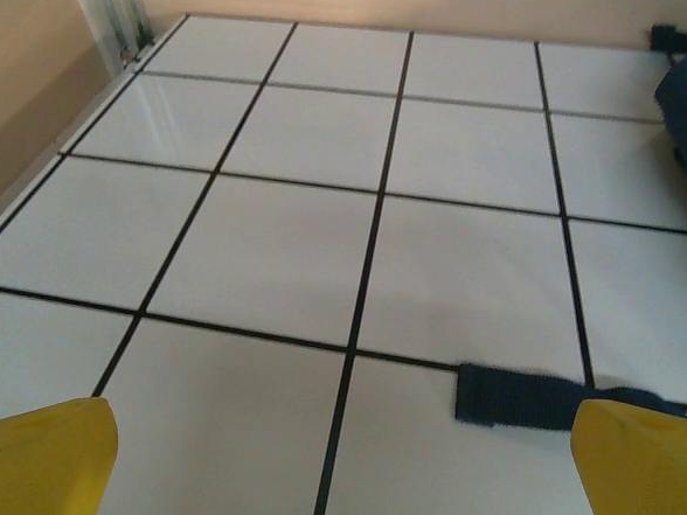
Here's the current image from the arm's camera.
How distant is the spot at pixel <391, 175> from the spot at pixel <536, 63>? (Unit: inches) about 6.9 in
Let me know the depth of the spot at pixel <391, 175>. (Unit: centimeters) about 27.2 cm
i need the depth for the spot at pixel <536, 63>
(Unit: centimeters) about 35.2 cm
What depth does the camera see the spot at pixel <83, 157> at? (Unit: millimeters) about 284 mm
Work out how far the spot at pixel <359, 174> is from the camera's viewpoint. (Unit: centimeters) about 27.3 cm
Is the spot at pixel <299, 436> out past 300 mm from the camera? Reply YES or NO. NO
